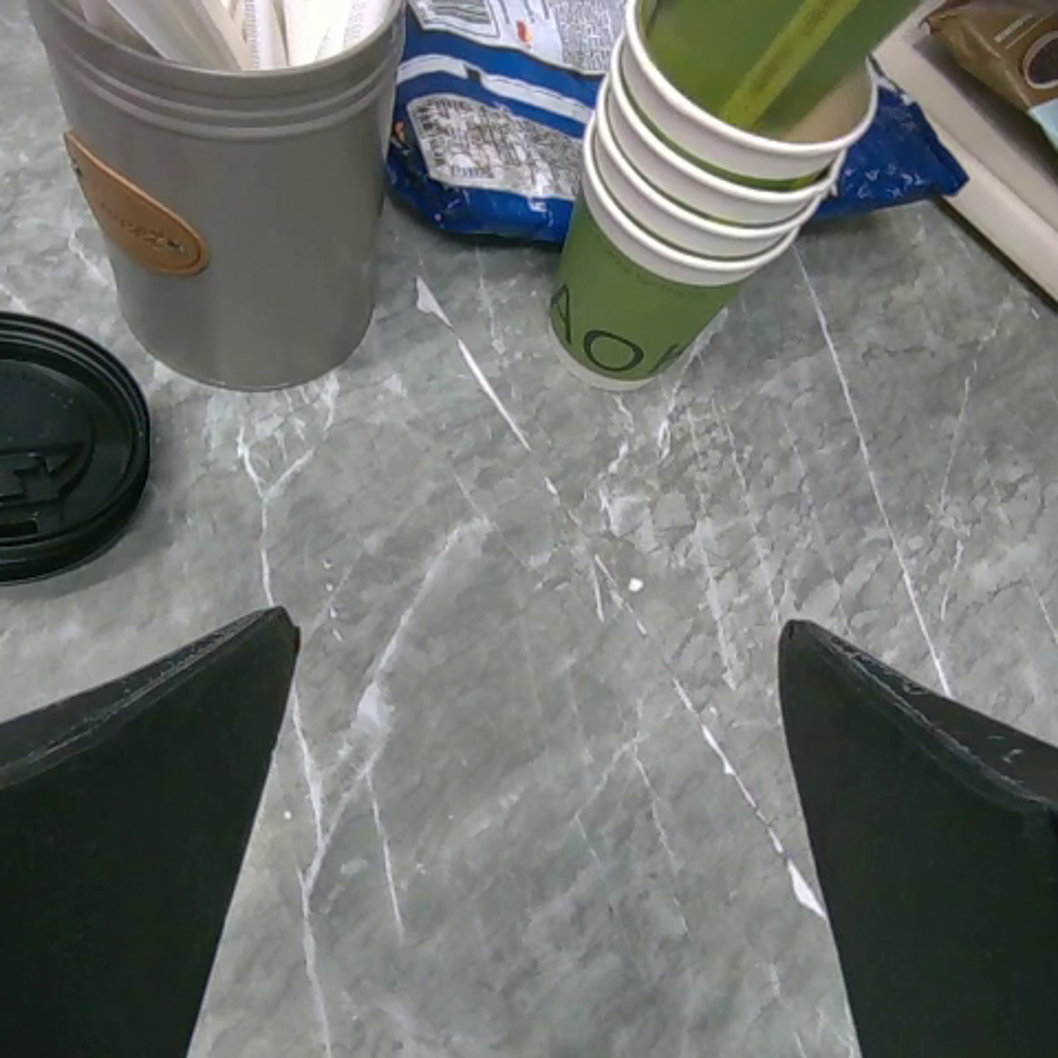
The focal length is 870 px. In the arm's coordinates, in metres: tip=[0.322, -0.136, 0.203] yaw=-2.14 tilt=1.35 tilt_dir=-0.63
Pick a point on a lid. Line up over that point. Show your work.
Lid: at (7, 428)
Where the gripper would land: (415, 802)
Error right in the picture: about -0.154 m
Error up in the picture: about 0.111 m
Picture right, in the arm's axes = (cos(yaw), sin(yaw)) = (cos(-2.14), sin(-2.14)) = (-0.539, -0.842)
Picture up, in the arm's axes = (-sin(yaw), cos(yaw)) = (0.842, -0.539)
Move = error right * picture right + error up * picture up = -0.154 * (-0.539, -0.842) + 0.111 * (0.842, -0.539) = (0.176, 0.070) m
Target = tip + move = (0.322, -0.136) + (0.176, 0.070) = (0.498, -0.066) m
Distance to move = sqrt(0.176^2 + 0.070^2) = 0.189 m
Lined up before the move (within 0.02 m)? 0.189 >= 0.02, so no
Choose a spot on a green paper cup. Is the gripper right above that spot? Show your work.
Green paper cup: at (635, 298)
Where the gripper would land: (415, 802)
Error right in the picture: about 0.061 m
Error up in the picture: about 0.180 m
Picture right, in the arm's axes = (cos(yaw), sin(yaw)) = (cos(-2.14), sin(-2.14)) = (-0.539, -0.842)
Picture up, in the arm's axes = (-sin(yaw), cos(yaw)) = (0.842, -0.539)
Move = error right * picture right + error up * picture up = 0.061 * (-0.539, -0.842) + 0.180 * (0.842, -0.539) = (0.119, -0.148) m
Target = tip + move = (0.322, -0.136) + (0.119, -0.148) = (0.441, -0.284) m
Distance to move = sqrt(0.119^2 + (-0.148)^2) = 0.190 m
Lined up (within 0.02 m)? 0.190 >= 0.02, so no
